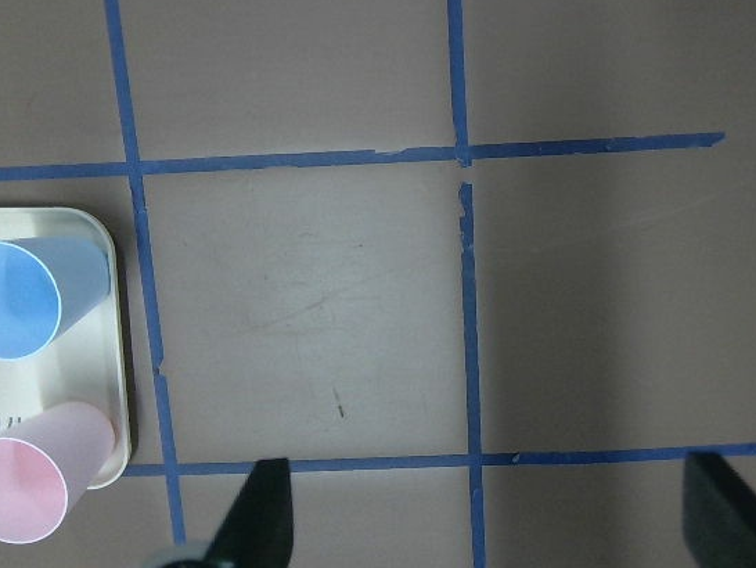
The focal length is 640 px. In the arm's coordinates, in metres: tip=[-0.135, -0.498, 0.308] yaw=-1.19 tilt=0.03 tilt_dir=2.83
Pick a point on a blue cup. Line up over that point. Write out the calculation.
Blue cup: pixel (63, 277)
Going straight down, the gripper lands at: (461, 258)
Offset right in the image ≈ -0.255 m
Offset up in the image ≈ 0.004 m
Image right, in the arm's axes = (cos(yaw), sin(yaw)) = (cos(-1.19), sin(-1.19)) = (0.372, -0.928)
Image up, in the arm's axes = (-sin(yaw), cos(yaw)) = (0.928, 0.372)
Move = offset right * image right + offset up * image up = -0.255 * (0.372, -0.928) + 0.004 * (0.928, 0.372) = (-0.091, 0.238) m
New position = tip + move = (-0.135, -0.498) + (-0.091, 0.238) = (-0.226, -0.260) m
Length of the move = sqrt((-0.091)^2 + 0.238^2) = 0.255 m
Lined up already (within 0.02 m)? 0.255 >= 0.02, so no
